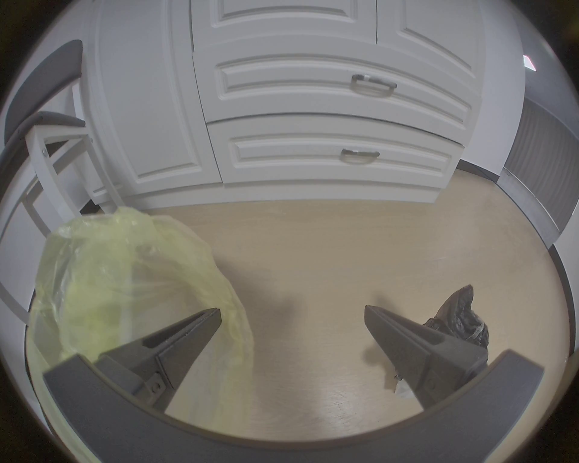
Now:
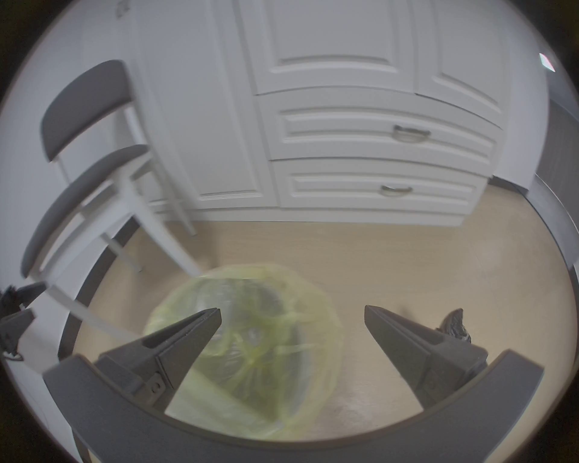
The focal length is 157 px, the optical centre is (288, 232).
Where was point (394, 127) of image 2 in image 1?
[353, 78]
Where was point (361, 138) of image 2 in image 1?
[313, 90]
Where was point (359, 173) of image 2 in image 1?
[314, 134]
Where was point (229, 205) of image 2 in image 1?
[168, 185]
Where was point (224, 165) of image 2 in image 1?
[159, 134]
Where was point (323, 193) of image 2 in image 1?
[273, 162]
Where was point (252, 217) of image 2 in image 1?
[195, 199]
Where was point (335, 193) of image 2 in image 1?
[287, 161]
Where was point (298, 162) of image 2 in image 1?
[240, 123]
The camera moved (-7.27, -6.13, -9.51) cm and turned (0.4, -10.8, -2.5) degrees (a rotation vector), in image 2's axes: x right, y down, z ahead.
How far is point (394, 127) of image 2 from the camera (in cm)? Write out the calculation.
Same point in image 1: (353, 78)
Lens distortion: too large to triangulate
Depth by eye ≈ 30.6 cm
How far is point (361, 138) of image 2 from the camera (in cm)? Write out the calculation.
Same point in image 1: (313, 90)
Lens distortion: too large to triangulate
Depth by eye ≈ 35.0 cm
